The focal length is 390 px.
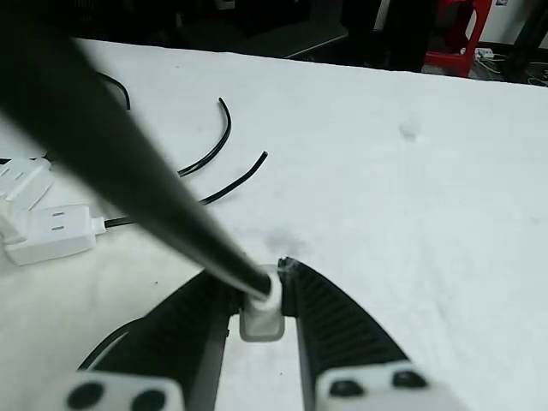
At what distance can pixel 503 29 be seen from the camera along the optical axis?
1604 mm

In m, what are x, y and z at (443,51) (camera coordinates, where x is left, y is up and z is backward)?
(-0.665, 0.639, -1.607)

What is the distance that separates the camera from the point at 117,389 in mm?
71

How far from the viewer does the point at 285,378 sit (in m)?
0.209

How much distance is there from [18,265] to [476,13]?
1666 mm

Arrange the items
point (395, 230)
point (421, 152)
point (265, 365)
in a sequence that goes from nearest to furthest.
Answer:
point (265, 365), point (395, 230), point (421, 152)

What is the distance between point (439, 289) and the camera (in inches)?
9.96

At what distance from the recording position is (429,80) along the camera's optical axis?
434mm

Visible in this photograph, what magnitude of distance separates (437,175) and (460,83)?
0.168 metres

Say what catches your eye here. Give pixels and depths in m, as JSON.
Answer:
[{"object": "small white plastic plug", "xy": [259, 324], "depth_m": 0.122}, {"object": "white two-slot socket block", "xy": [51, 234], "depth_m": 0.239}]

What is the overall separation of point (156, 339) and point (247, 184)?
0.726 feet

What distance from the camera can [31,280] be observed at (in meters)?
0.238

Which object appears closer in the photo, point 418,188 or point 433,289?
point 433,289

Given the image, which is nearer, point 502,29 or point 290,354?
point 290,354

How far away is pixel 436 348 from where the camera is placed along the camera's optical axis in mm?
226

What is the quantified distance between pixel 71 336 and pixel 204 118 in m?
0.213

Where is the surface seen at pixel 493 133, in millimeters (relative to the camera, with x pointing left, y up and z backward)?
(-204, 70, -375)

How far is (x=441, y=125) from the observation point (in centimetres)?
37.7
